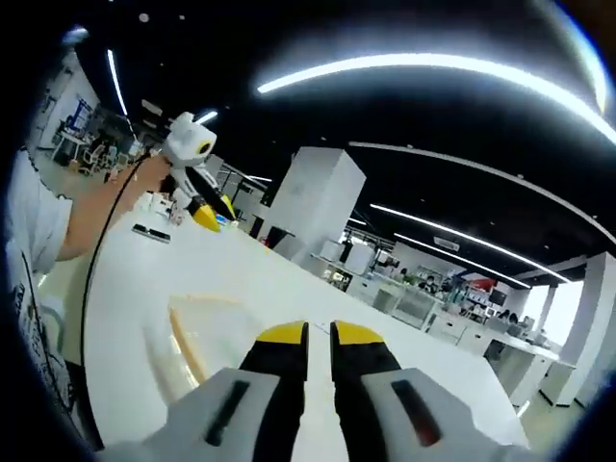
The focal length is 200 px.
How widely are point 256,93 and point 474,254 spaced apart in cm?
606.2

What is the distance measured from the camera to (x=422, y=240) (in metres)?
4.731

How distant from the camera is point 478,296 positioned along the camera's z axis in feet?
12.265

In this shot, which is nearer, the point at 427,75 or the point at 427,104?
the point at 427,75

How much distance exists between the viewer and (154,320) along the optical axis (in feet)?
0.760

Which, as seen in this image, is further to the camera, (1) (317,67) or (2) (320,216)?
(2) (320,216)

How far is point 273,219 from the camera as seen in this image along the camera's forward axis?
3676mm

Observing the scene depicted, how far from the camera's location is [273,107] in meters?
2.895

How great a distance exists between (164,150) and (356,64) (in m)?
1.970

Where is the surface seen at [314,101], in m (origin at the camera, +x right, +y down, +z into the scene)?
(-0.071, -1.917, 2.476)

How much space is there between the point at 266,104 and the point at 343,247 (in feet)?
9.002

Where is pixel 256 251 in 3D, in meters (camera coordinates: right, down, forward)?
(-0.405, 0.109, 1.271)

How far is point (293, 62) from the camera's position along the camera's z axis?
1.763 metres

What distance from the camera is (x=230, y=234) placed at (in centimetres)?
144.4

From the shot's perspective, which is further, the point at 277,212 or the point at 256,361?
the point at 277,212

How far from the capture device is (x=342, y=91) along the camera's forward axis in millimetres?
2090

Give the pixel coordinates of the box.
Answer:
(197,332)

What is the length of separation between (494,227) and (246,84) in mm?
5160
